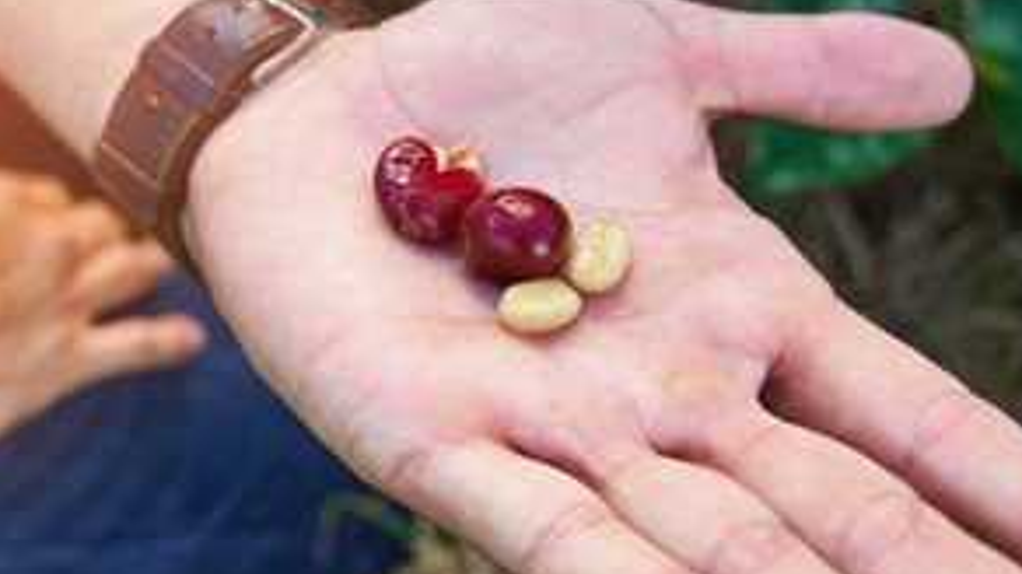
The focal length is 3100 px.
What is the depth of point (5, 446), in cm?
60.1
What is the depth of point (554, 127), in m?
0.497
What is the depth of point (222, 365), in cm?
62.1
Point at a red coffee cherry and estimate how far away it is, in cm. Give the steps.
Position in the image: (421, 190)
Endpoints: (383, 152), (456, 225)
Span in pixels = √((456 − 383)² + (225 − 152)²) = 103 px
Actual span ≈ 1.6 cm
Distance = focal length × actual span / span in pixels = 3100 × 1.6 / 103 = 48.2 cm
